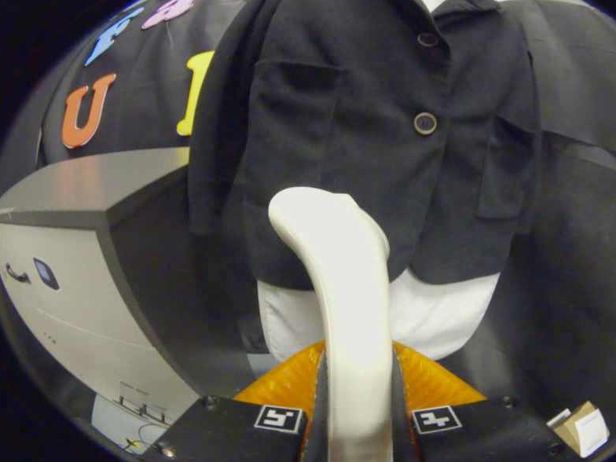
Am I right that the point at (422, 161) is closer to the camera than the point at (181, 206), or not?
1: No
2: Yes
2: Yes
Less than 90 cm from the camera: is that where the point at (555, 215) is?
1: No
2: Yes
2: Yes
Where along the depth axis is the point at (488, 237), counting from the camera?
1: 11 cm
2: 51 cm
3: 5 cm
4: 23 cm
4: 23 cm
What is the depth separation between the point at (431, 104) and the point at (562, 142), the farther of the two?
1: 59 cm
2: 28 cm
3: 14 cm
3: 14 cm
what is distance of the point at (568, 313) to the camera
1: 29 cm
2: 45 cm
1: 29 cm
